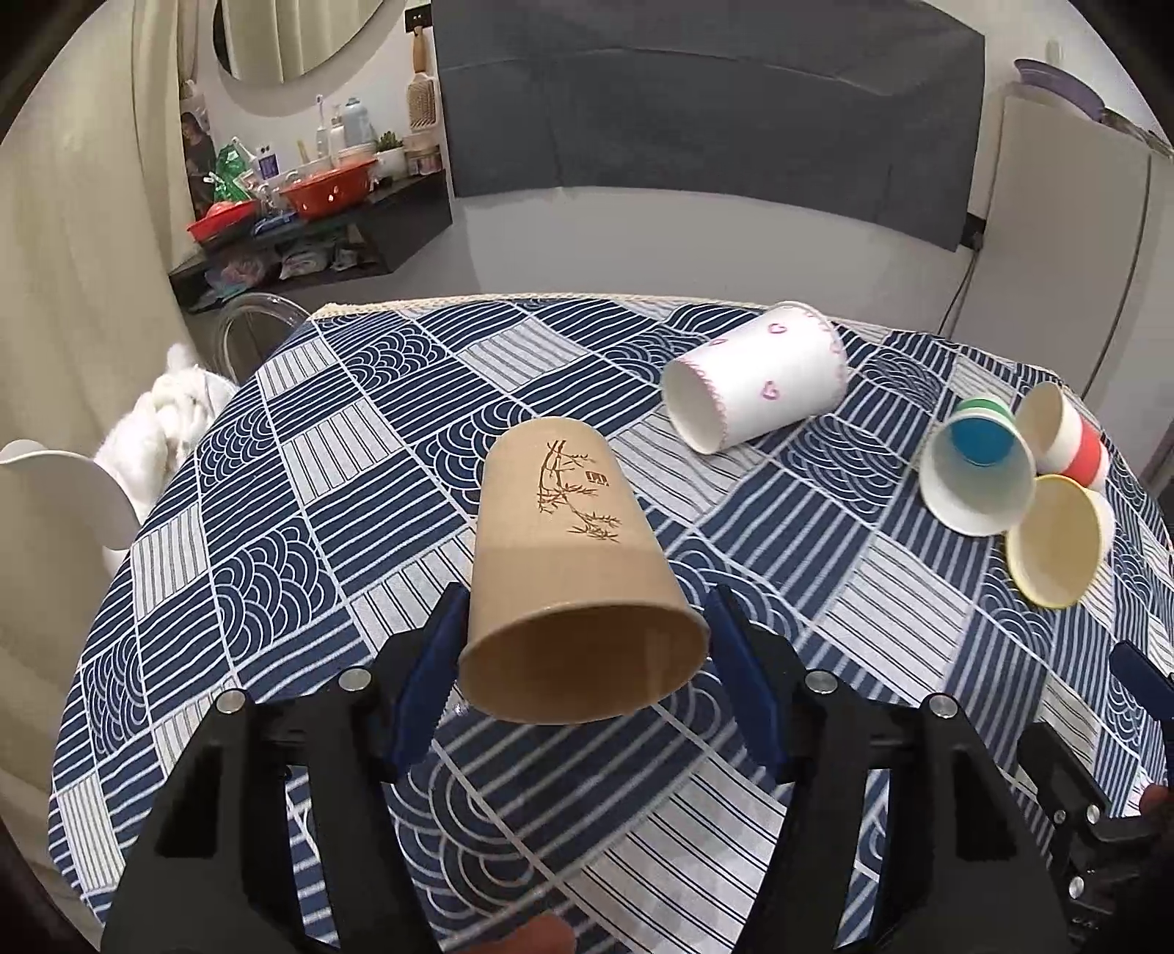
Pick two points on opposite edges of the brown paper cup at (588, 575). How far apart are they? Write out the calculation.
True size ≈ 5.3 cm
Opposite edges: (474, 561), (679, 587)
Apparent size = √((679 - 474)² + (587 - 561)²) = 207 px
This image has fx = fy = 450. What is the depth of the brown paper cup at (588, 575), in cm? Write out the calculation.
Distance = focal length × true size / apparent size = 450 × 5.3 / 207 = 11.5 cm
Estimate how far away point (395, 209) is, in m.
0.64
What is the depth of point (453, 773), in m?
0.14
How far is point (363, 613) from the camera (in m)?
0.18
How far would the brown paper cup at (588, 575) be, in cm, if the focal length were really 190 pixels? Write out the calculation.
Distance = focal length × true size / apparent size = 190 × 5.3 / 207 = 4.9 cm
